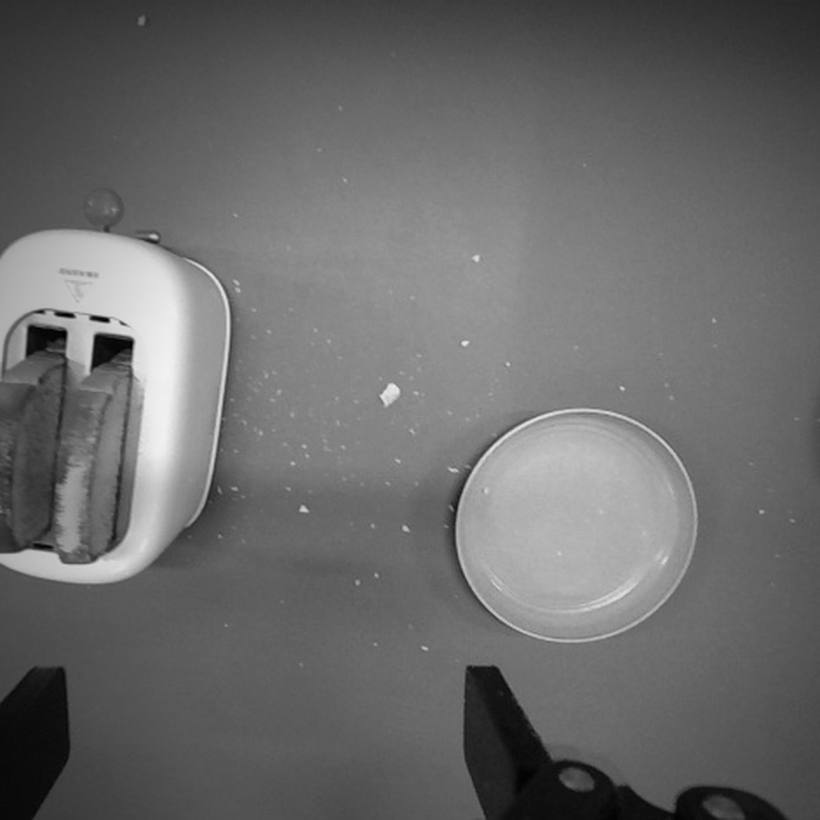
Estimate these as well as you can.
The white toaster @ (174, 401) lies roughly 27.3 cm from the fingertips.
